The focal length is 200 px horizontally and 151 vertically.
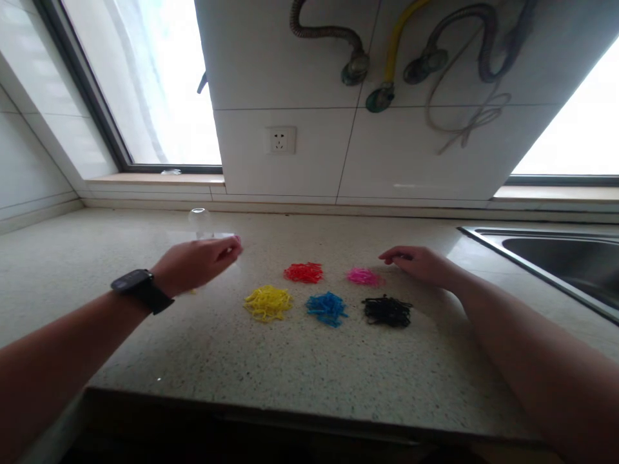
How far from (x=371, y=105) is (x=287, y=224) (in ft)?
1.415

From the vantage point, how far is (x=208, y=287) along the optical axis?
33.7 cm

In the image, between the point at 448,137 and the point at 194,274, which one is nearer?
the point at 194,274

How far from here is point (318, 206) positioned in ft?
2.220

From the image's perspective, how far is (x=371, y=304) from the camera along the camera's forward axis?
1.116ft

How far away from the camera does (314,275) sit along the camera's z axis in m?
0.385

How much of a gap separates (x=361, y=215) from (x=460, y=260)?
29.5cm

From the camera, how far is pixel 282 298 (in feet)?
1.056

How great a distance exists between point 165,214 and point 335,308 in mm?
659

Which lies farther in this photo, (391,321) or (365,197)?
(365,197)

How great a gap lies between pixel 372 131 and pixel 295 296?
1.798 ft

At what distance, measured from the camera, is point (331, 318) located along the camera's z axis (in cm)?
30.8

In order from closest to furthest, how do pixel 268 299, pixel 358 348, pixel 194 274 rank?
pixel 194 274 → pixel 358 348 → pixel 268 299

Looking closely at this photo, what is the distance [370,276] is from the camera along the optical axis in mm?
399

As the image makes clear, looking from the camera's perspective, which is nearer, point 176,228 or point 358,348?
point 358,348

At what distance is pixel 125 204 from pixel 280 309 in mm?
762

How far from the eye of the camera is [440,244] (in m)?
0.564

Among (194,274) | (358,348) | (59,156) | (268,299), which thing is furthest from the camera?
(59,156)

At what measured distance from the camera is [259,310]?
30.2 cm

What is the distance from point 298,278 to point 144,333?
25.3 centimetres

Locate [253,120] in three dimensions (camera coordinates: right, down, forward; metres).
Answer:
(-0.146, -0.384, 0.496)

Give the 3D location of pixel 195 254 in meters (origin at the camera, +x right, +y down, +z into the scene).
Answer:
(-0.154, 0.040, 0.250)

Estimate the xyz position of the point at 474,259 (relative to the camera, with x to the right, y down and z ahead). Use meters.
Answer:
(0.355, 0.079, 0.515)
